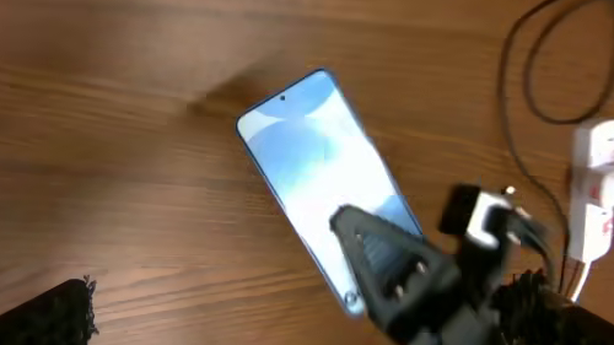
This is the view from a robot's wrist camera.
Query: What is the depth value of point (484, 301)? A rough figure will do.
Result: About 10 in
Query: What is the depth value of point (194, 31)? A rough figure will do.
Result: About 13 in
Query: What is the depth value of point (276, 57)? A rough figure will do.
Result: About 14 in
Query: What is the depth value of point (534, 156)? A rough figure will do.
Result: About 21 in
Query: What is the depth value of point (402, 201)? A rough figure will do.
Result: About 11 in
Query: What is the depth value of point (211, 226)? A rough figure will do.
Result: About 15 in
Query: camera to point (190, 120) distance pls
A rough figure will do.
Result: About 13 in
